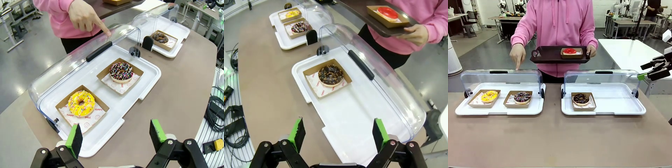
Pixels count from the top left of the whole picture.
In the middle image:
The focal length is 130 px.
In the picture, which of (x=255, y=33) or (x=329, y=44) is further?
(x=255, y=33)

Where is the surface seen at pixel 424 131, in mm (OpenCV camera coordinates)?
(364, 184, 412)

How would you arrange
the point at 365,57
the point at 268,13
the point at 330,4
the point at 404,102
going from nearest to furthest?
the point at 404,102 → the point at 365,57 → the point at 268,13 → the point at 330,4

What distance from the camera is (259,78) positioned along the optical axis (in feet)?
1.579

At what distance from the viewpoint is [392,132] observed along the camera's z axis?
0.401m

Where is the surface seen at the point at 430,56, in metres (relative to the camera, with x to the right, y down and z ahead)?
(1.913, -0.606, 2.016)

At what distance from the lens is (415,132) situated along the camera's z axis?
22.9cm

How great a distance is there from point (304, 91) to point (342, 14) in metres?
2.508

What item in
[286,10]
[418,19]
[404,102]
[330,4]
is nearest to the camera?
[404,102]

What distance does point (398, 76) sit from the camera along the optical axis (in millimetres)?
323

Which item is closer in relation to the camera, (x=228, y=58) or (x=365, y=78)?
(x=365, y=78)

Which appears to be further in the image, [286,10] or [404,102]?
[286,10]

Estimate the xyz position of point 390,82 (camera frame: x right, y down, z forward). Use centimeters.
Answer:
(13.2, -1.0, 28.8)

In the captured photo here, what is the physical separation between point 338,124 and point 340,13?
2.649 metres

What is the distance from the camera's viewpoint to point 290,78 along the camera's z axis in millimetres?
492

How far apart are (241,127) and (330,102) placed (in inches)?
18.90

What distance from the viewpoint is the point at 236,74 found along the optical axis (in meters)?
0.657

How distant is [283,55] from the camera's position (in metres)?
0.551

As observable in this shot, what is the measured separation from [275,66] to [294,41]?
0.169 meters

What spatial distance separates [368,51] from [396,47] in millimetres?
329

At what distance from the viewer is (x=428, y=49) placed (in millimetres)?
2132

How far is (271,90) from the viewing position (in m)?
0.458

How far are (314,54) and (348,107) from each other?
0.942 feet
